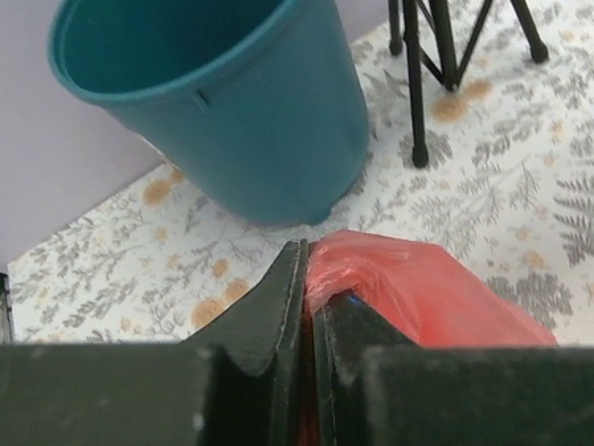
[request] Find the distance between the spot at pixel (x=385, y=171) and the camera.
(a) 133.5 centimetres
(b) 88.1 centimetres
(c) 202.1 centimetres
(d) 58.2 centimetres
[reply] d
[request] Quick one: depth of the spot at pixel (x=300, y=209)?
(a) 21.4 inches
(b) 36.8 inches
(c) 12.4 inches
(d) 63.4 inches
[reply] a
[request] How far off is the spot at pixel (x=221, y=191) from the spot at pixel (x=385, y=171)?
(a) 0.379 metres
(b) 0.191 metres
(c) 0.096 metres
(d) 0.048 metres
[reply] b
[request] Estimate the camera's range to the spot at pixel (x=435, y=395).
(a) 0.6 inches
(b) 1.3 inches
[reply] b
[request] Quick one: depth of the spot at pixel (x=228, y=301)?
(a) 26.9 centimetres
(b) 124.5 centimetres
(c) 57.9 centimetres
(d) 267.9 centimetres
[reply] c
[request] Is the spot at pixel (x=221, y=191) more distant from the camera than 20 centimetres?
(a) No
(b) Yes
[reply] b
